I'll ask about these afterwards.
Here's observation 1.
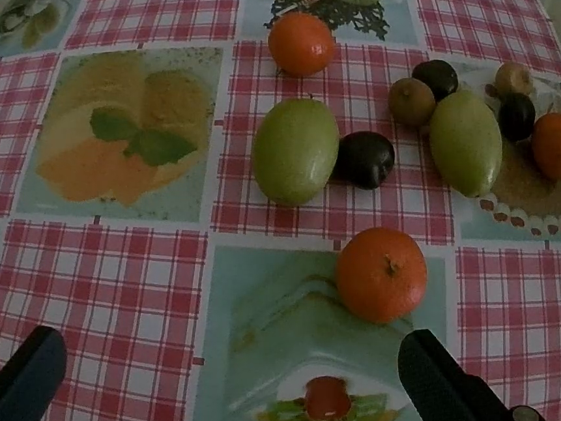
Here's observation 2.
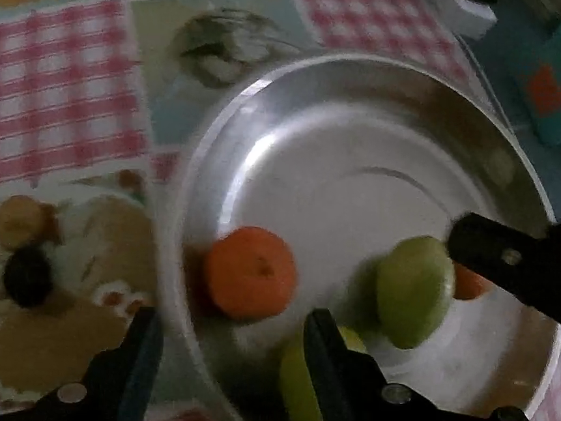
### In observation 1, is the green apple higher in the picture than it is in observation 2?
yes

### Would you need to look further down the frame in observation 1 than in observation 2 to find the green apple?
no

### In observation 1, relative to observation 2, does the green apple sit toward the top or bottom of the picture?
top

